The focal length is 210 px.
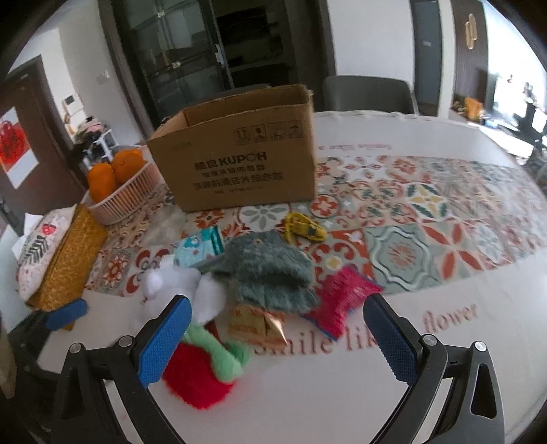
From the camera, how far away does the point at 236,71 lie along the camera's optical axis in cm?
239.0

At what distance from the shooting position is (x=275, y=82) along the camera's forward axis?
2545 millimetres

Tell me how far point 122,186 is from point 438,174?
641 millimetres

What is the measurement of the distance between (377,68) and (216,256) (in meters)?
1.548

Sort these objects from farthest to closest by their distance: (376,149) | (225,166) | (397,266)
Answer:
(376,149)
(225,166)
(397,266)

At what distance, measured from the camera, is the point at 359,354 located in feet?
0.572

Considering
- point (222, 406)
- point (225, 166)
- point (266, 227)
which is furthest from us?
point (266, 227)

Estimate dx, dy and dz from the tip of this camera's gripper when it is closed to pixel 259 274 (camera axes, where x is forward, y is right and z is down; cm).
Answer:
(4.8, -1.5, -0.3)

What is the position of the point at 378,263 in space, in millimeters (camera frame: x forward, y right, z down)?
(234, 124, 34)

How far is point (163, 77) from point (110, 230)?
4.858 feet

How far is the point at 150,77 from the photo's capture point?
1.073 m

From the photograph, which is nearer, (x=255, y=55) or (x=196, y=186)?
(x=196, y=186)

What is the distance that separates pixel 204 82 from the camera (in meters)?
1.185

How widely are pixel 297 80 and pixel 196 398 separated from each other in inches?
70.13

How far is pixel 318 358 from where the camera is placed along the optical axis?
0.591 ft

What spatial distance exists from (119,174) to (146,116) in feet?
4.922

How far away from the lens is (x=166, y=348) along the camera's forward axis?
7.6 cm

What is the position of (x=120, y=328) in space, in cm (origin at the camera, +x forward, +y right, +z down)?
(22.6, -23.1, 13.7)

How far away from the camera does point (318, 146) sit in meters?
0.428

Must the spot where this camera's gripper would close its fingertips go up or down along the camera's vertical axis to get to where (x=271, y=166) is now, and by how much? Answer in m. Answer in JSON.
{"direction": "up", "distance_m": 0.127}

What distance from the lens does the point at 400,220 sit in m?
0.268

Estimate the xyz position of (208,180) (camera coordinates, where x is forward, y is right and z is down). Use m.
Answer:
(0.291, -0.100, -0.080)

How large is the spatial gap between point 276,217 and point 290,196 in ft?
0.122

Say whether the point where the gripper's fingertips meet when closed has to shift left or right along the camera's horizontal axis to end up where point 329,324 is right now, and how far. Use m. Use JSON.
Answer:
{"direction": "right", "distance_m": 0.049}

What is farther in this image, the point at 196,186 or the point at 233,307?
the point at 196,186

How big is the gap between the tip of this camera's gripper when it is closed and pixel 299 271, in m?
0.051

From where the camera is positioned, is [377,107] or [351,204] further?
[377,107]
